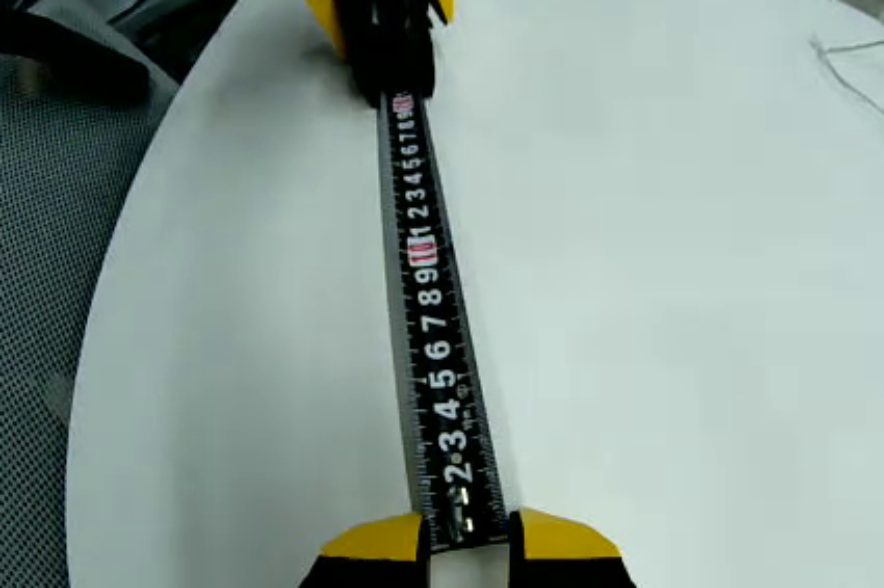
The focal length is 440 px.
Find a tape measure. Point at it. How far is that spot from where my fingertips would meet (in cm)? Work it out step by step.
Where the fingertips would meet: at (486, 495), depth ≈ 12.5 cm
Tape measure: at (446, 420), depth ≈ 12.8 cm
Ahead = object depth − fingertip depth = 12.8 − 12.5 = 0.3 cm
Right of the fingertips ≈ -1.2 cm
Down from the fingertips ≈ -2.4 cm
Total distance = √(ahead² + right² + down²) = √(0.3² + (-1.2)² + (-2.4)²) = 2.7 cm
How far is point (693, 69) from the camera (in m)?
0.224
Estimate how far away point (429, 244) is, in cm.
16.3
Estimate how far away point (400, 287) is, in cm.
15.5
